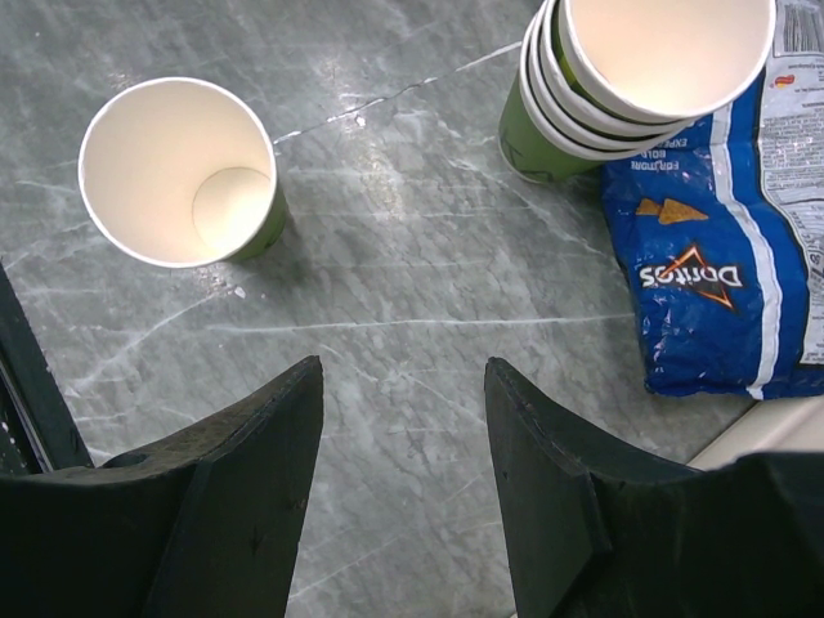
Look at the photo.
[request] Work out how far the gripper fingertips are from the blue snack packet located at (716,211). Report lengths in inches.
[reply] 10.9 in
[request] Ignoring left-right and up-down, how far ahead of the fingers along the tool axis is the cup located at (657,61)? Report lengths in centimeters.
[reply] 12.2 cm
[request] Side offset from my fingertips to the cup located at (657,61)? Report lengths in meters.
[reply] 0.098 m to the right
